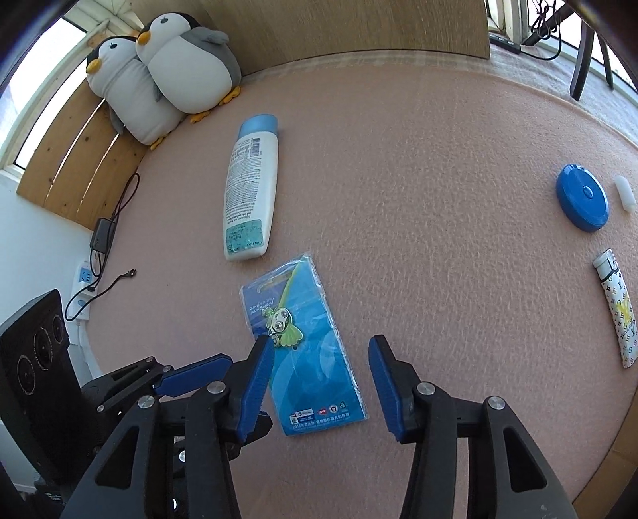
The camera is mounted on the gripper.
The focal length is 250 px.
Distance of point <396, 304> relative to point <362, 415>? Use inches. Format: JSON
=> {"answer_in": 2.6}
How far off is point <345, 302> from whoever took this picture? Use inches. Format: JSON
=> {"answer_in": 5.8}
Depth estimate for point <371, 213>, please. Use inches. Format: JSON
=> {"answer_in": 6.2}
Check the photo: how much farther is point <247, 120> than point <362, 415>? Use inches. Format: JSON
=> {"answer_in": 3.0}
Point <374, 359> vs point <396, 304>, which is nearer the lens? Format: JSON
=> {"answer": "point <374, 359>"}
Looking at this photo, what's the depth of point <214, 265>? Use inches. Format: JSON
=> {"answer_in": 8.0}
